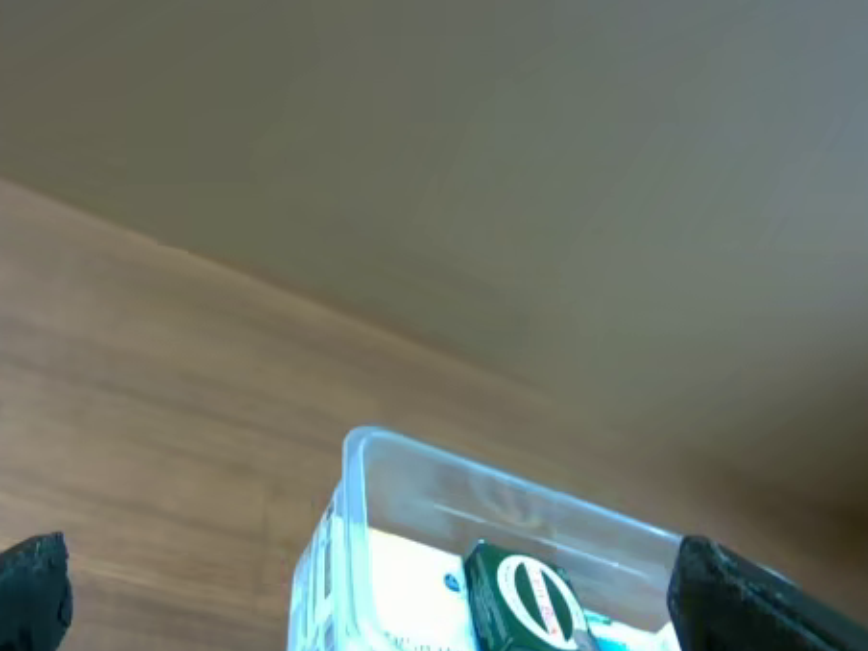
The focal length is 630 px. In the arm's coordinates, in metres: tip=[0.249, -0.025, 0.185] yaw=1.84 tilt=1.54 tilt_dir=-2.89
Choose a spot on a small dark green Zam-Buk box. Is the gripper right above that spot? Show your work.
Small dark green Zam-Buk box: at (532, 630)
Spot straight below the gripper: below the image
Error right in the image ~ 0.159 m
Error up in the image ~ 0.139 m
Image right, in the arm's axes = (cos(yaw), sin(yaw)) = (cos(1.84), sin(1.84)) = (-0.266, 0.964)
Image up, in the arm's axes = (-sin(yaw), cos(yaw)) = (-0.964, -0.266)
Move = error right * image right + error up * image up = 0.159 * (-0.266, 0.964) + 0.139 * (-0.964, -0.266) = (-0.176, 0.116) m
Goal = tip + move = (0.249, -0.025) + (-0.176, 0.116) = (0.073, 0.091) m
Distance to move = sqrt((-0.176)**2 + 0.116**2) = 0.211 m
Lined up (within 0.02 m)? 0.211 >= 0.02, so no
